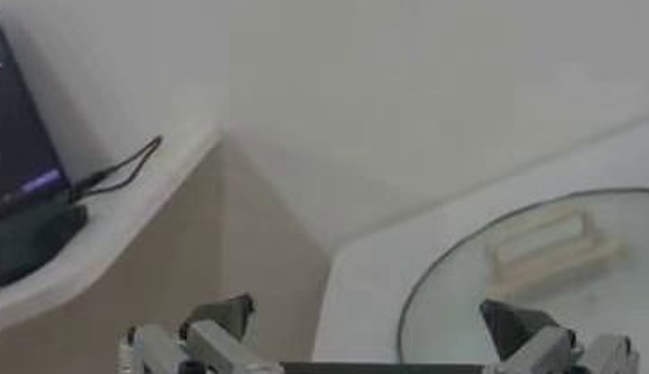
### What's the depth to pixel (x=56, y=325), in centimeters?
85.2

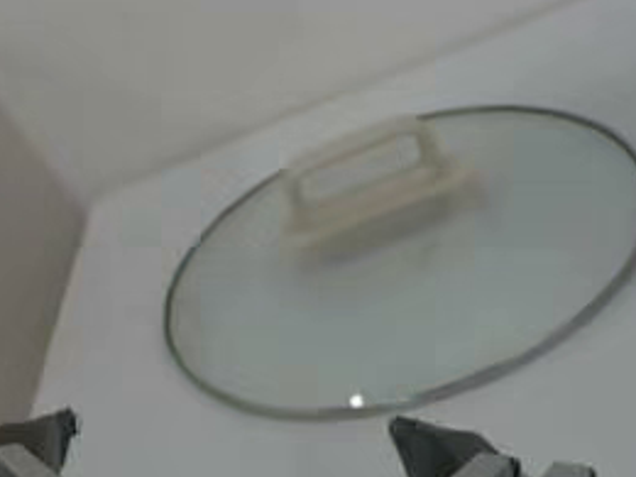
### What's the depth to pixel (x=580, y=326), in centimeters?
37.0

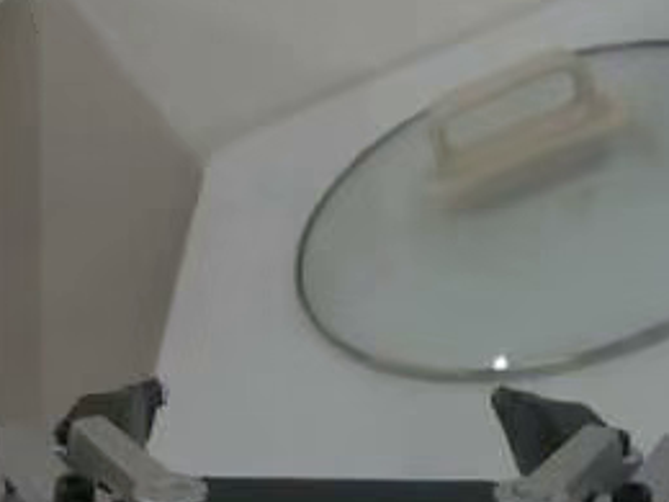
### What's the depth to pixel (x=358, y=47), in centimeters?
66.3

